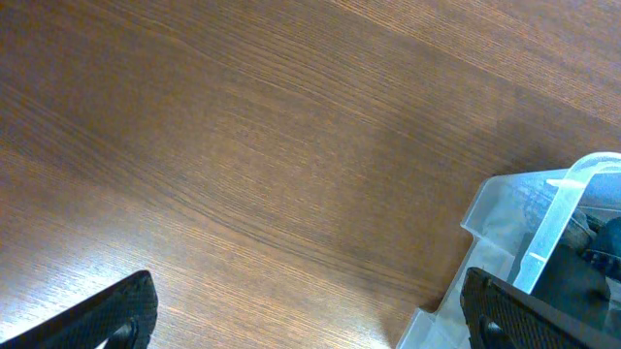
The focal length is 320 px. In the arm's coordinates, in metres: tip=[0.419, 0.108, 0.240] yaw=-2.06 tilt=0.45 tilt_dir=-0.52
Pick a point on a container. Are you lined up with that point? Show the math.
Container: at (520, 214)
Where the gripper would land: (306, 204)
Gap right in the picture ~ 0.193 m
Gap up in the picture ~ 0.000 m
Picture right, in the arm's axes = (cos(yaw), sin(yaw)) = (cos(-2.06), sin(-2.06)) = (-0.470, -0.883)
Picture up, in the arm's axes = (-sin(yaw), cos(yaw)) = (0.883, -0.470)
Move = gap right * picture right + gap up * picture up = 0.193 * (-0.470, -0.883) + 0.000 * (0.883, -0.470) = (-0.091, -0.170) m
Target = tip + move = (0.419, 0.108) + (-0.091, -0.170) = (0.328, -0.062) m
Length of the move = sqrt((-0.091)**2 + (-0.170)**2) = 0.193 m
Lined up (within 0.02 m)? 0.193 >= 0.02, so no
